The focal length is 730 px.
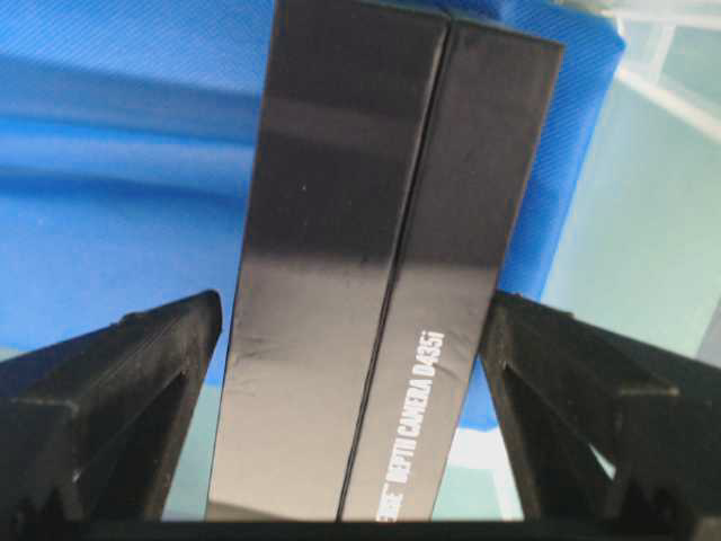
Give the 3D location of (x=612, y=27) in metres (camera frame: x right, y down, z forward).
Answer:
(0.074, -0.073, 0.210)

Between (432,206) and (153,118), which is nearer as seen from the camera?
(432,206)

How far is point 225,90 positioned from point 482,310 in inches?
4.53

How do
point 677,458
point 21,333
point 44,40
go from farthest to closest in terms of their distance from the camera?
point 21,333, point 44,40, point 677,458

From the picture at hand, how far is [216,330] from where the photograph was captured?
0.518 feet

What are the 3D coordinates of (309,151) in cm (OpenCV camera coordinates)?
(-0.9, -2.5, 14.2)

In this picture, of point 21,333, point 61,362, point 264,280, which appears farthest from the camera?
point 21,333

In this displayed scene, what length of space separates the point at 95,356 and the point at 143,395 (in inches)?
0.40

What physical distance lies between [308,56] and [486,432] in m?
0.196

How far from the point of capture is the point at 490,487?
30.6 centimetres

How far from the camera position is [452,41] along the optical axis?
134 mm

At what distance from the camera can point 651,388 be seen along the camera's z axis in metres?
0.095

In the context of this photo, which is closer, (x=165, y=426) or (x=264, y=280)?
(x=165, y=426)

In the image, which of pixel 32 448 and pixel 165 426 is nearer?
pixel 32 448

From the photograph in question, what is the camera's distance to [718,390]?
3.70 inches

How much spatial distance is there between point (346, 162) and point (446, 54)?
27 mm

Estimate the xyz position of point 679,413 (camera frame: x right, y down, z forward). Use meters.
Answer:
(0.039, 0.016, 0.088)

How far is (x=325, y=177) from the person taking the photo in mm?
144

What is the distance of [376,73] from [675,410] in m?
0.080

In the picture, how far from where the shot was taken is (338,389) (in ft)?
0.526

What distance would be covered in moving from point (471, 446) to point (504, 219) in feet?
0.563

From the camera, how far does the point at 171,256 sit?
241mm

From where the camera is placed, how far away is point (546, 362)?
0.119 meters
